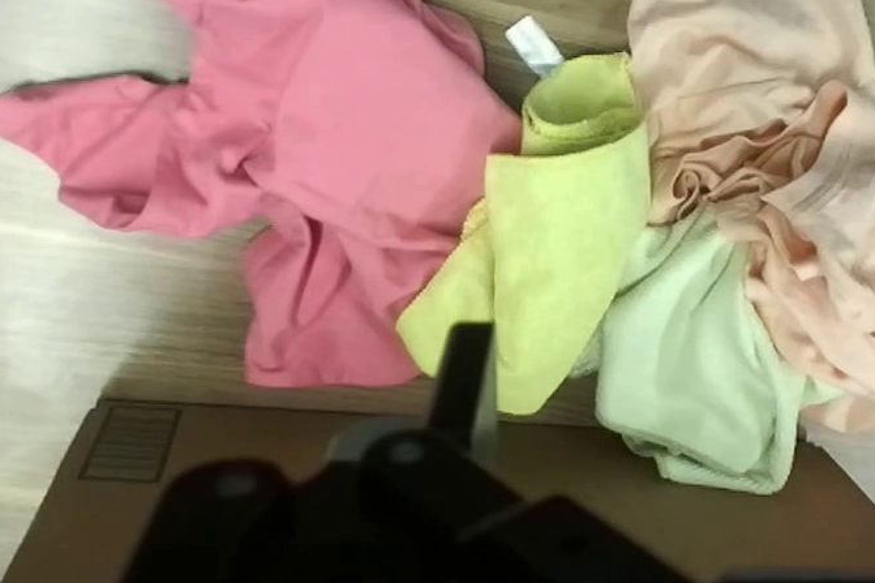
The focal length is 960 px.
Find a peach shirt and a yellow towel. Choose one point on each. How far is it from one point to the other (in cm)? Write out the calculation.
Peach shirt: pixel (869, 235), depth ~ 53.6 cm
Yellow towel: pixel (571, 235), depth ~ 49.9 cm
Offset across the image ~ 16.6 cm
Depth offset = 53.6 - 49.9 = 3.7 cm
Total distance = sqrt(offset across the image**2 + depth offset**2) = sqrt(16.6**2 + 3.7**2) = 17.0 cm
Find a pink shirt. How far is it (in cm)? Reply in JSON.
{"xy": [376, 103], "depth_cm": 48.0}
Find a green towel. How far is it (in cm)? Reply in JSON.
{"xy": [694, 364], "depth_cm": 56.5}
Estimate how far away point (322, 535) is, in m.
0.109
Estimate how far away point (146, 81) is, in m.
0.502
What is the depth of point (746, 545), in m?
0.525
